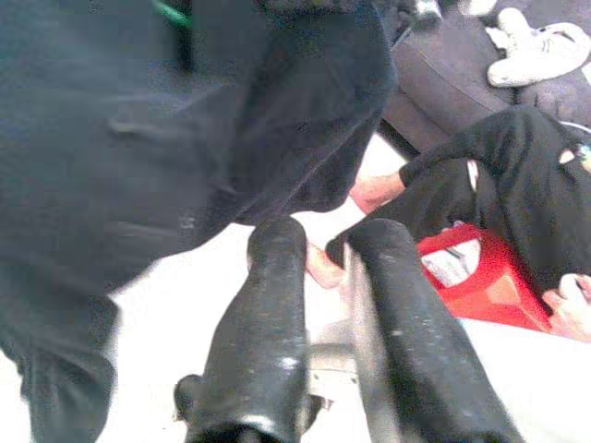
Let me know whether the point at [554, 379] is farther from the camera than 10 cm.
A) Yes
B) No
A
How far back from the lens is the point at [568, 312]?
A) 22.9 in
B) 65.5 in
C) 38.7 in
A
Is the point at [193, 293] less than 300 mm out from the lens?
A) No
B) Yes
A
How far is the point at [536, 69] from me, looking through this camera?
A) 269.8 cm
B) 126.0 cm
B
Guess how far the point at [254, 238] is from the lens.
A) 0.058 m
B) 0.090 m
B
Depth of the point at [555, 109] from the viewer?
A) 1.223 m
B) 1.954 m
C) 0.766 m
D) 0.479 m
A
